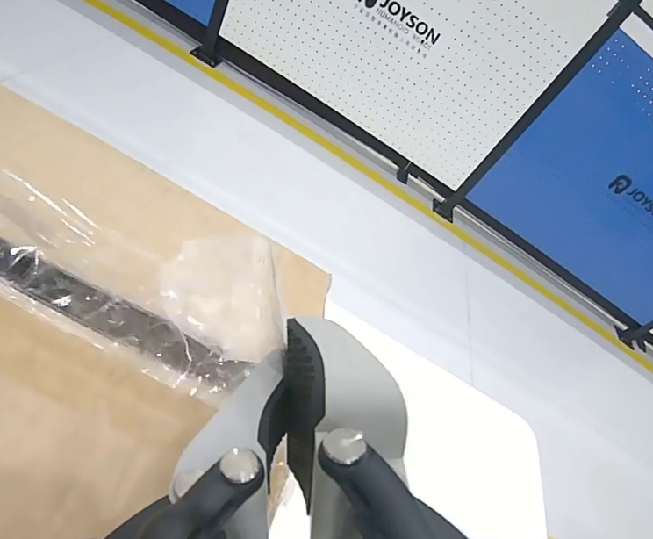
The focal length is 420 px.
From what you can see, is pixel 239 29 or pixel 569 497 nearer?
pixel 569 497

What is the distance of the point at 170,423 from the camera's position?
0.507 ft

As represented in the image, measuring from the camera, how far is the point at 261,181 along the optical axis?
171.9 centimetres

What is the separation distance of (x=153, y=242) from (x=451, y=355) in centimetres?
156.4

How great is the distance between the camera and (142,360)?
0.16 metres

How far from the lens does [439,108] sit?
219.1 cm

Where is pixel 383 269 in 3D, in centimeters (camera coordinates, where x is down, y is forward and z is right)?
(2.5, 176.0, 22.0)

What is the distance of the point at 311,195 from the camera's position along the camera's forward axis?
183.1 centimetres

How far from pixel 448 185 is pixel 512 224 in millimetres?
428

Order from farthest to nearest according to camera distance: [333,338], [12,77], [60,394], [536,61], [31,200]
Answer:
[536,61]
[12,77]
[31,200]
[60,394]
[333,338]

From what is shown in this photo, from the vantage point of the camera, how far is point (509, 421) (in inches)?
20.53

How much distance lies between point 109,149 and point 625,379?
2.72m

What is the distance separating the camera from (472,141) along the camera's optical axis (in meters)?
2.24

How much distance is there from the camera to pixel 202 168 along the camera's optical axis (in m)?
1.58

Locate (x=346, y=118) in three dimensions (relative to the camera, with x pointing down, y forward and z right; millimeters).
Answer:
(-754, 2320, 90)

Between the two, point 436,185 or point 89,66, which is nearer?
point 89,66

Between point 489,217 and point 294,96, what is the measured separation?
1.24m

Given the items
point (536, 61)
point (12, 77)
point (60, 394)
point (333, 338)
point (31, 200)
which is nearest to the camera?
point (333, 338)

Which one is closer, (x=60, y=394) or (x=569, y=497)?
(x=60, y=394)

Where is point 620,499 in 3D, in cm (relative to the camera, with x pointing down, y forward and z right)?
(92.4, 159.9, 118.1)

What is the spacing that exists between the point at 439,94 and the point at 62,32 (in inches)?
64.63

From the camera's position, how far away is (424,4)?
1.97 meters

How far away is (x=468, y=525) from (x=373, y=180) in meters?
1.92
